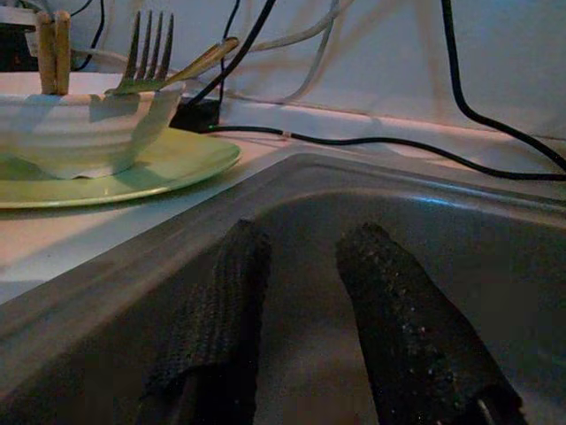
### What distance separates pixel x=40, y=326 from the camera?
roughly 13 centimeters

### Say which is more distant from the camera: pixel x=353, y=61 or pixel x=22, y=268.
pixel x=353, y=61

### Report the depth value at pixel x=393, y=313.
roughly 7 centimeters

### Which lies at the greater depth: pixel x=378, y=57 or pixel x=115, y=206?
pixel x=378, y=57

